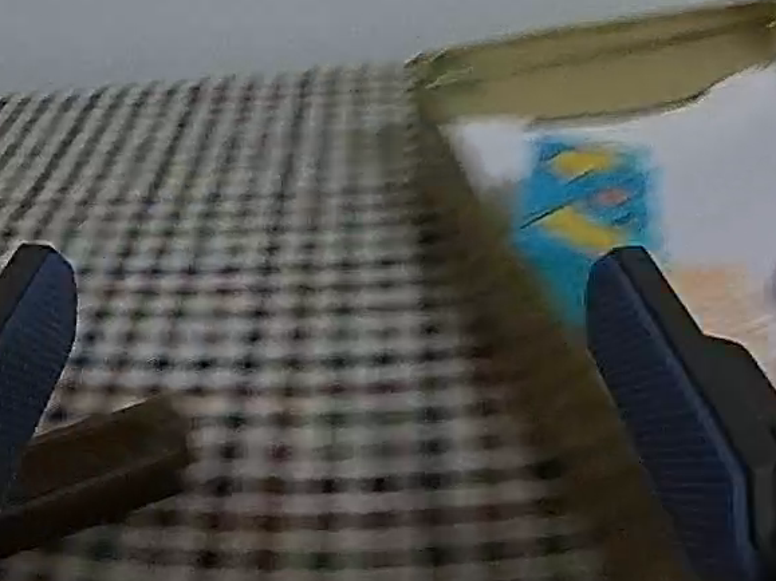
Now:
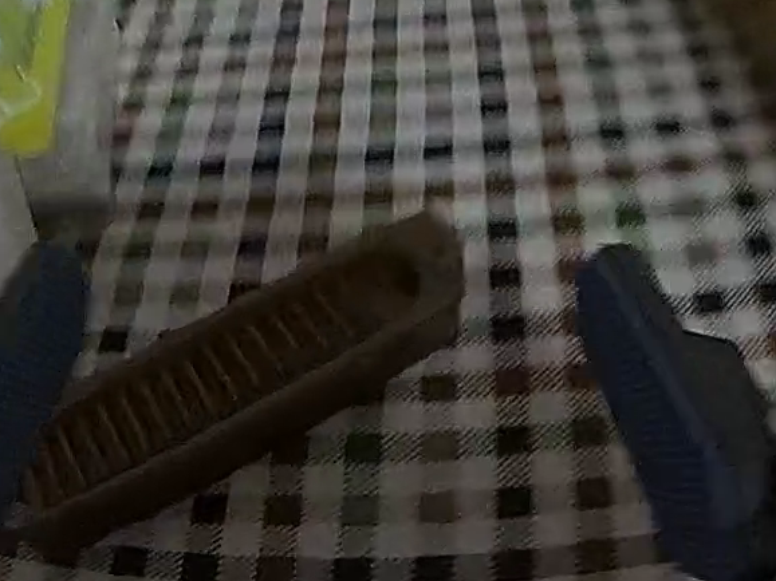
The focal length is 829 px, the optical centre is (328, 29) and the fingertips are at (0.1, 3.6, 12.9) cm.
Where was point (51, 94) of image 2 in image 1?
out of view
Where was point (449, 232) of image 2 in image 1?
[192, 420]
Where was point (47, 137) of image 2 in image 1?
out of view
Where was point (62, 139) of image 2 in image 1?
out of view
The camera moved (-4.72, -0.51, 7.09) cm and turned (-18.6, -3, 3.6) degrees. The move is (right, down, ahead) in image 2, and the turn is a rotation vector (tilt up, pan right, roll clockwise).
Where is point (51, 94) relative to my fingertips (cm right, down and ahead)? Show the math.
In image 1: out of view, so can't triangulate
Depth by eye ≈ 19.1 cm
Right of the camera ≈ -6.7 cm
Down from the camera ≈ 1.6 cm
From the fingertips = (right, down, depth) − fingertips = (-6.7, 1.6, 19.1) − (0.1, 3.6, 12.9) = (-6.8, -2.0, 6.2) cm
Between the fingers? no
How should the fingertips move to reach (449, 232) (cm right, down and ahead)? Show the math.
In image 1: (192, 420)
Lens distortion: too large to triangulate
Depth by eye ≈ 15.6 cm
Right of the camera = (x − centre x) × depth / focal length = (449 − 328) × 15.6 / 829 = 2.3 cm
Down from the camera = (y − centre y) × depth / focal length = (232 − 29) × 15.6 / 829 = 3.8 cm
From the fingertips = (right, down, depth) − fingertips = (2.3, 3.8, 15.6) − (0.1, 3.6, 12.9) = (2.2, 0.2, 2.7) cm
Between the fingers? no
